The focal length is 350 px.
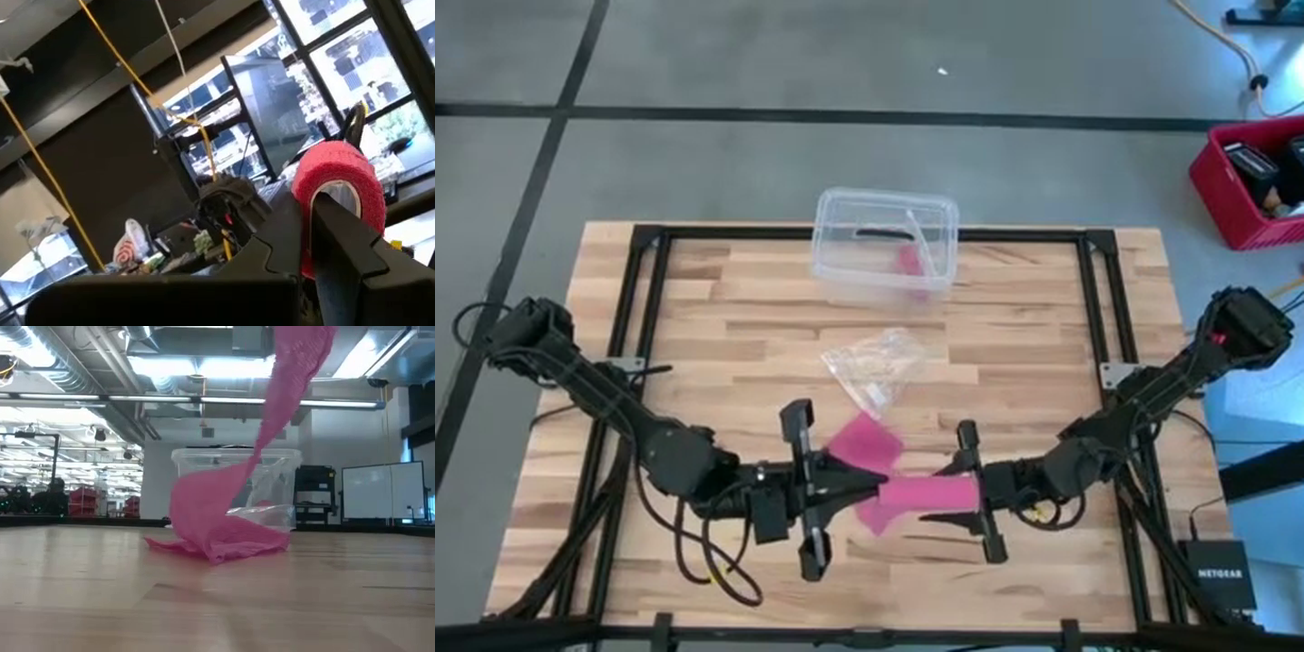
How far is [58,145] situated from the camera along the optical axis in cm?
377.8

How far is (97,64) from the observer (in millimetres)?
3515

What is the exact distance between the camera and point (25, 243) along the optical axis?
13.269 feet

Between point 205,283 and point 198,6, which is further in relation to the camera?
point 198,6

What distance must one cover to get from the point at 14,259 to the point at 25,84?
189.8cm

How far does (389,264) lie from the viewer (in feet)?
0.194

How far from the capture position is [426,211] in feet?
2.707

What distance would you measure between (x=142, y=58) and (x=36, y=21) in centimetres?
94.9

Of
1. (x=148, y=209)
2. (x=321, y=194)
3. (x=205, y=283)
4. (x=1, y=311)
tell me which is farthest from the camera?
(x=1, y=311)

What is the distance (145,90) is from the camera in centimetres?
346.3

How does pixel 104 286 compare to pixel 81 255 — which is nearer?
pixel 104 286

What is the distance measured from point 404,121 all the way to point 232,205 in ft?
9.674

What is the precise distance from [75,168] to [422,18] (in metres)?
3.598

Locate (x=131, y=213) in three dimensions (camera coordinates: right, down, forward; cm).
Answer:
(-84.4, 50.1, 362.6)

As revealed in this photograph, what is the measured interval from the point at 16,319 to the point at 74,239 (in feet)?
3.805

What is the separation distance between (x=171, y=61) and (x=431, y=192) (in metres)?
2.902

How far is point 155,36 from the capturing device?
3.302 metres

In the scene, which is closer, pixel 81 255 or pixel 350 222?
pixel 350 222

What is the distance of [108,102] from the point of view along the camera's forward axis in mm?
3591

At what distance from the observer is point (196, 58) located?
10.743 feet

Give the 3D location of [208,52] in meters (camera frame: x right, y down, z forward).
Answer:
(-0.079, -1.036, 3.238)

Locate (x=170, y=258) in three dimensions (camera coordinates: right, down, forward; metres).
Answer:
(-0.299, 0.636, 2.366)

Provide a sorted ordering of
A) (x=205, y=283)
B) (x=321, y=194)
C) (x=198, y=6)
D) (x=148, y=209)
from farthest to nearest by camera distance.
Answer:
(x=148, y=209) > (x=198, y=6) > (x=321, y=194) > (x=205, y=283)
